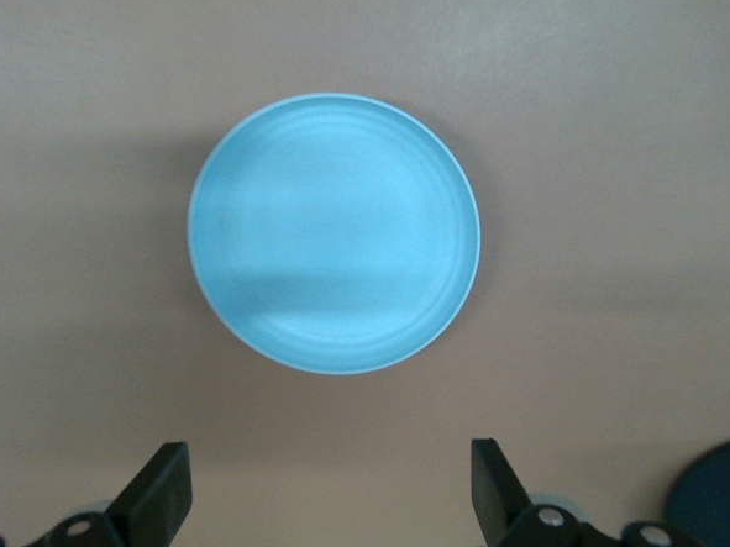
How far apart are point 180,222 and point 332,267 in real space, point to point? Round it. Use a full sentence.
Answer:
A straight line from point 180,222 to point 332,267 would be 5 in long.
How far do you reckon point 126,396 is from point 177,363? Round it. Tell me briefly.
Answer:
Between point 126,396 and point 177,363, the distance is 2 in.
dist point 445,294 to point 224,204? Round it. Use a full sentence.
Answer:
The actual distance between point 445,294 and point 224,204 is close to 7 in.
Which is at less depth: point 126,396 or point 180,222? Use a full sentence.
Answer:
When point 126,396 and point 180,222 are compared by distance to the camera, the closer is point 180,222.
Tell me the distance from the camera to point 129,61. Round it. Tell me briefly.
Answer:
The depth of point 129,61 is 12 in.
